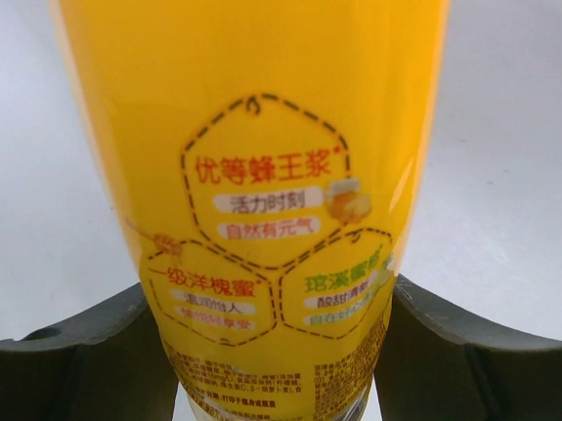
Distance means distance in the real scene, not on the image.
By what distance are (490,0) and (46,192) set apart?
37.8 cm

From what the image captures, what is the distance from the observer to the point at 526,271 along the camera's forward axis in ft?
0.766

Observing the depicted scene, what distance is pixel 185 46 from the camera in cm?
4.3

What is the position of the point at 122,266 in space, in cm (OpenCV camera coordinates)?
(-11.9, 4.2, 28.6)

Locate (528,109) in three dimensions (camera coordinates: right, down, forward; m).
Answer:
(0.168, -0.068, 0.256)

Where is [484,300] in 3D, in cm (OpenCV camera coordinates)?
(12.7, 5.6, 23.4)

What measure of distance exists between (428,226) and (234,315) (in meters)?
0.215

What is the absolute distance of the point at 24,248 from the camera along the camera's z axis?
30.7cm

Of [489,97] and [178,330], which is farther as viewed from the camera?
[489,97]

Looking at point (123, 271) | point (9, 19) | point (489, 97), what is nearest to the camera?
point (489, 97)

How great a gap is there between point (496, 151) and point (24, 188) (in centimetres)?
36.8

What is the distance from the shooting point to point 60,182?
31.6cm

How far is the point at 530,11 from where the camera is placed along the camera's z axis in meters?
0.273

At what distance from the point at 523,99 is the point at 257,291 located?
0.275 m

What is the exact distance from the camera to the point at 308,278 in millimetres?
60

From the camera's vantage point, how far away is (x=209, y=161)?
4.9cm

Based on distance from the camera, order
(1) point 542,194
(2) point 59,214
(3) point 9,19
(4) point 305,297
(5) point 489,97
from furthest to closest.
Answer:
(3) point 9,19 > (2) point 59,214 > (5) point 489,97 > (1) point 542,194 > (4) point 305,297

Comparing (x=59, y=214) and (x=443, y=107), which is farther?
(x=59, y=214)

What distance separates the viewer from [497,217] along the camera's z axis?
0.244m

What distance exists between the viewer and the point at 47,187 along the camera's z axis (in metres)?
0.318

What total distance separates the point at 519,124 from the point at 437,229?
0.091 m
